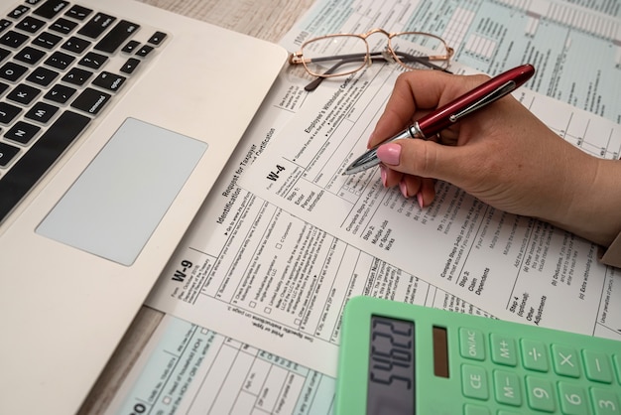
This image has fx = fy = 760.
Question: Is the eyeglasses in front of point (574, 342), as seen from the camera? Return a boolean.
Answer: false

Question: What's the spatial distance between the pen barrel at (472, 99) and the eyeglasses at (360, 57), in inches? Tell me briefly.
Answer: approx 4.8 inches

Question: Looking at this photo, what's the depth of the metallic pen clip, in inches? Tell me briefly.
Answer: About 17.9 inches.

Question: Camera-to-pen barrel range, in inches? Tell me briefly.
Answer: The pen barrel sits about 17.8 inches away.

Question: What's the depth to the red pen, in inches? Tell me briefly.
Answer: 17.9 inches.

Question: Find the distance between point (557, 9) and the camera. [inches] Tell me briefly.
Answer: I'd say 24.7 inches.

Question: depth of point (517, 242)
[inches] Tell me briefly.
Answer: Point (517, 242) sits about 18.4 inches away.

